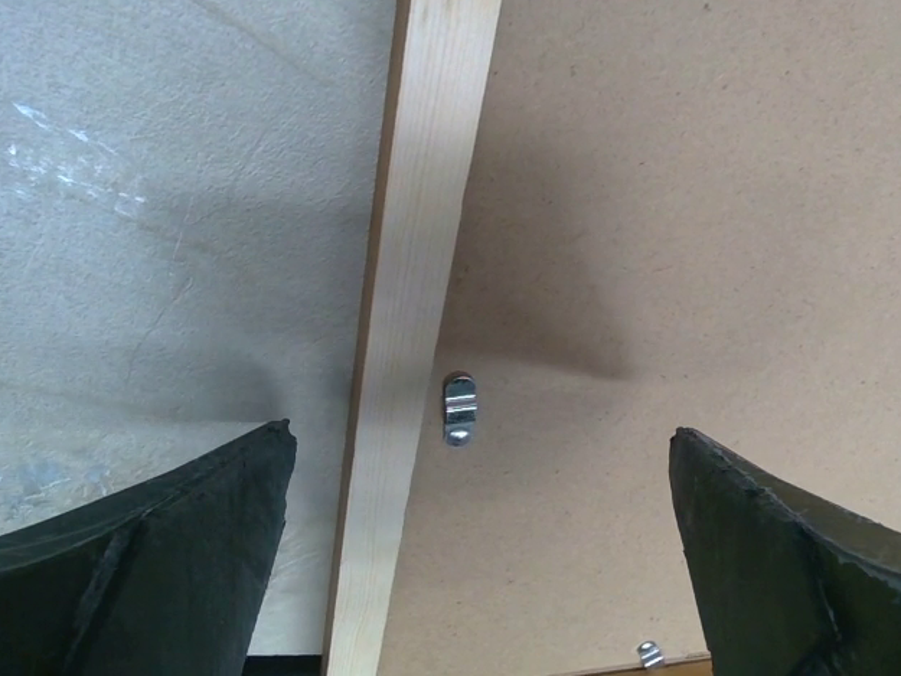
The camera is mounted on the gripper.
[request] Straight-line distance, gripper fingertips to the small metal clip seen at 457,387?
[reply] 17 millimeters
